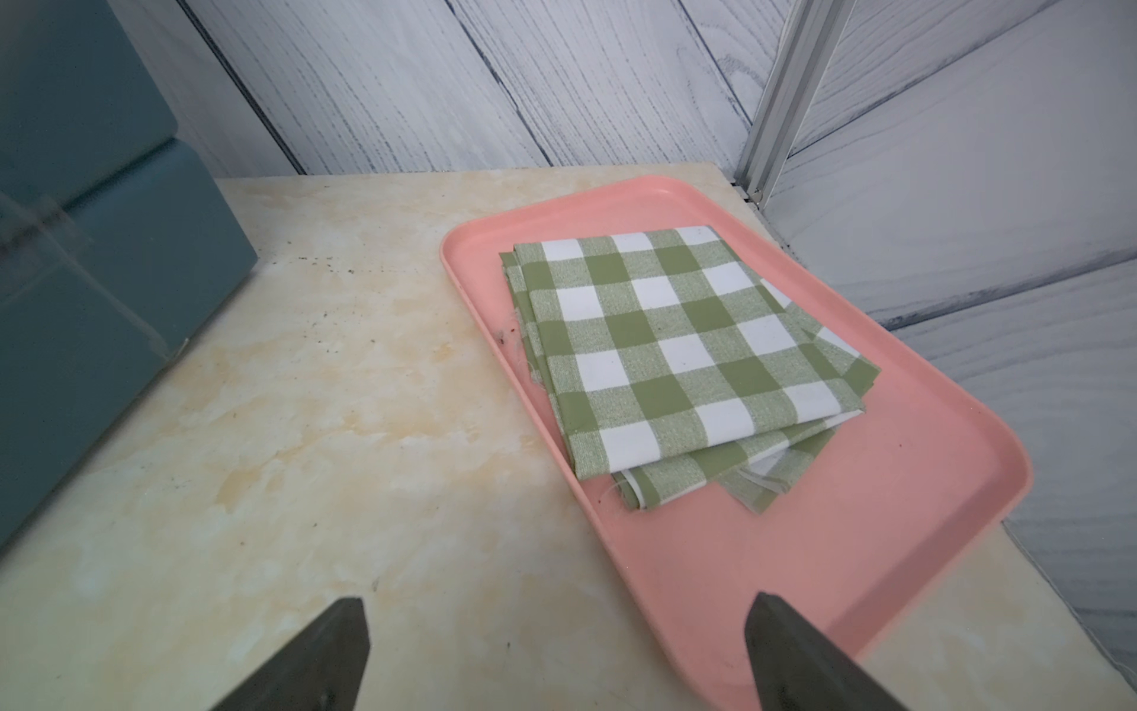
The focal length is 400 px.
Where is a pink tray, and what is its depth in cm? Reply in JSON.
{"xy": [921, 472], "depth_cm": 18.9}
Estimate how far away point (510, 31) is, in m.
0.322
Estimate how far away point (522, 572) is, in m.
0.168
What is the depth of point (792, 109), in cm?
35.9
